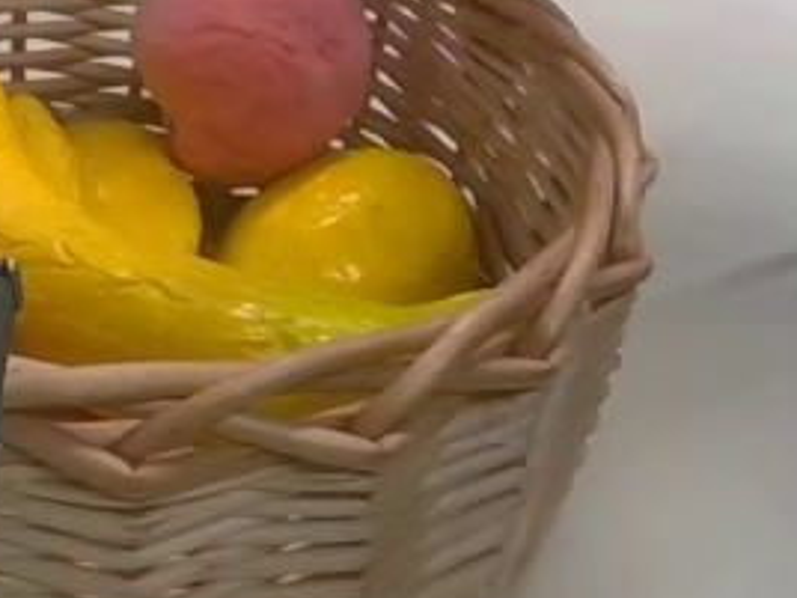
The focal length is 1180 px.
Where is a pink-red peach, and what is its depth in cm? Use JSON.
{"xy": [251, 43], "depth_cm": 26.9}
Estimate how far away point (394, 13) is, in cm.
29.4
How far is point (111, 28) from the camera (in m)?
0.32
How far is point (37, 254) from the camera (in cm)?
22.0
